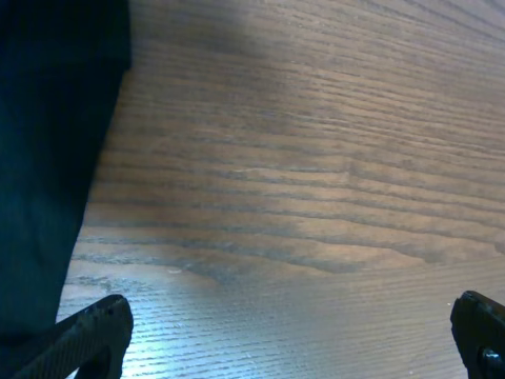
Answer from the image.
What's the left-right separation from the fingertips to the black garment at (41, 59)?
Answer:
That's 126mm to the left.
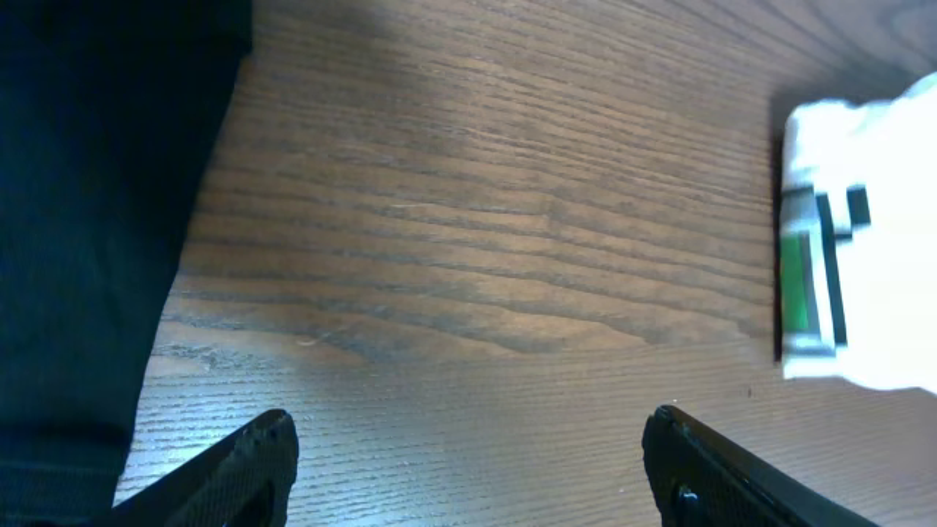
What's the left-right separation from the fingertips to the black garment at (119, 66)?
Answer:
That's 122mm to the left.
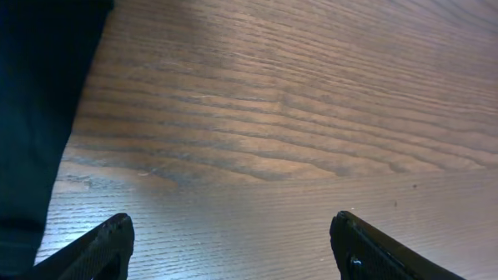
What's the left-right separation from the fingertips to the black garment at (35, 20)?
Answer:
That's 121mm to the left.
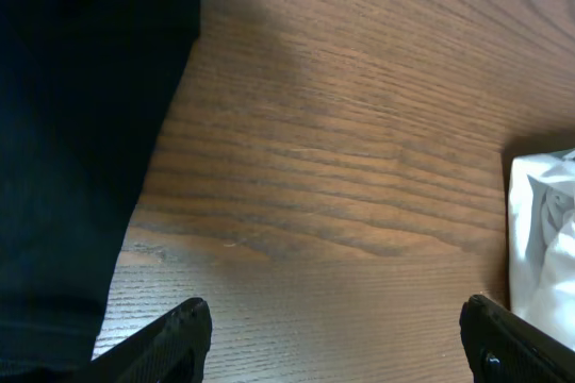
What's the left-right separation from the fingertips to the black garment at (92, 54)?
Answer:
That's 119mm to the left.
